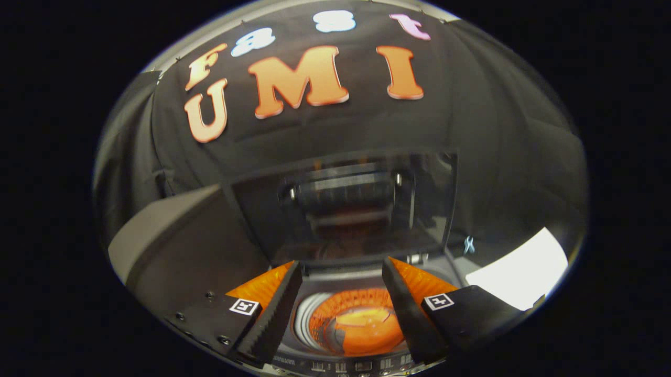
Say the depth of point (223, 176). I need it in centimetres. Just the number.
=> 69.1
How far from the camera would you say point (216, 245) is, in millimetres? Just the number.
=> 234
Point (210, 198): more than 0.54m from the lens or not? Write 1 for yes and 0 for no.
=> 0
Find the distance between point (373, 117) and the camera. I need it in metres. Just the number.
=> 0.580
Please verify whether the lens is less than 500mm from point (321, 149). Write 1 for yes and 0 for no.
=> 0
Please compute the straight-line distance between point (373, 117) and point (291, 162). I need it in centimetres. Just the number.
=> 38.7
